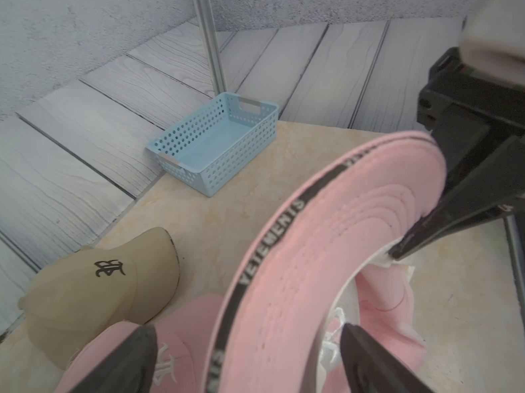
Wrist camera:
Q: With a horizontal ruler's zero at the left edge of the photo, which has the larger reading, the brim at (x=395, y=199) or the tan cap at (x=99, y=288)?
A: The brim
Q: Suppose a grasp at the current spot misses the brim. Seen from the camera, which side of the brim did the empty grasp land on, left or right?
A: Left
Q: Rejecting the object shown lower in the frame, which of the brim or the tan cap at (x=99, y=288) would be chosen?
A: The brim
